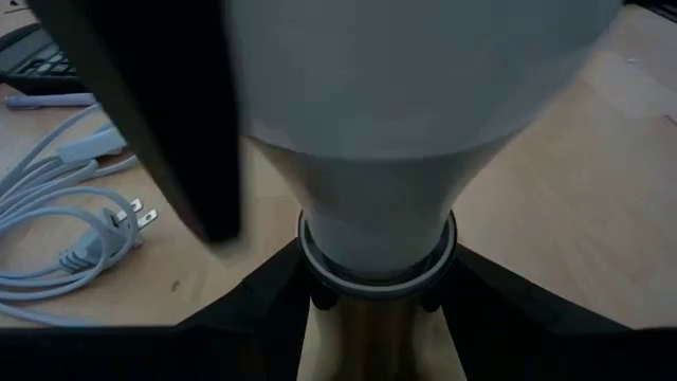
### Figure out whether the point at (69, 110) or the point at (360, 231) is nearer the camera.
The point at (360, 231), by the look of it.

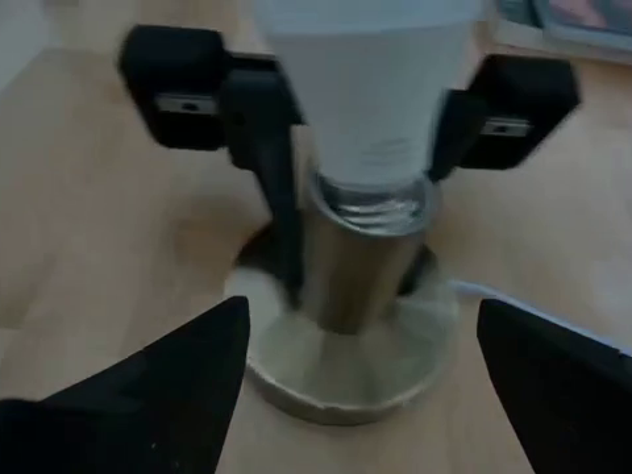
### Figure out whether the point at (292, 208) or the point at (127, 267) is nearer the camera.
The point at (292, 208), by the look of it.

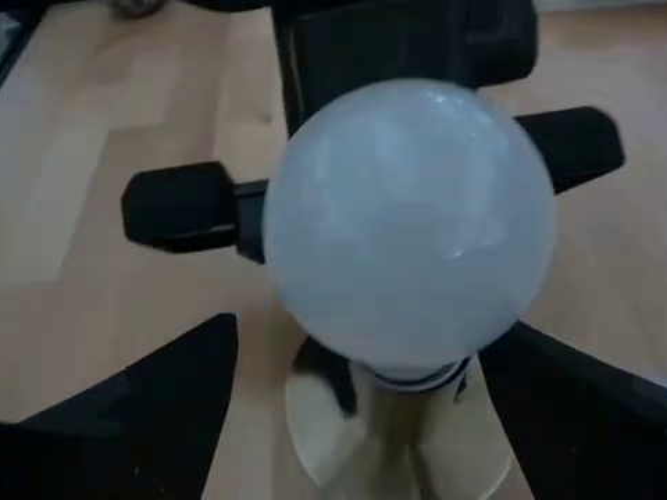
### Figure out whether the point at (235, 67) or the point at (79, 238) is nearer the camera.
The point at (79, 238), by the look of it.

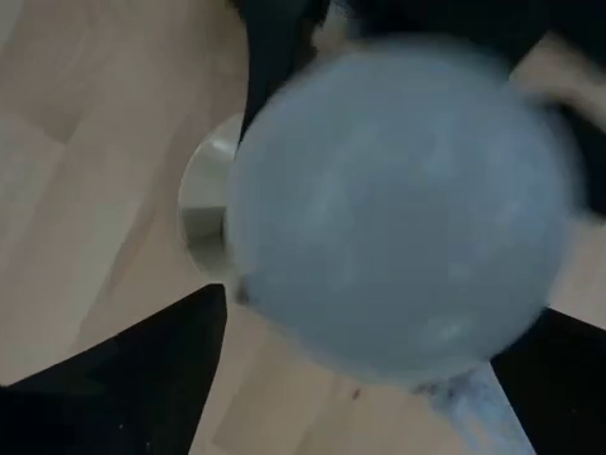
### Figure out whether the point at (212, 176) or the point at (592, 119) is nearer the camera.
The point at (592, 119), by the look of it.

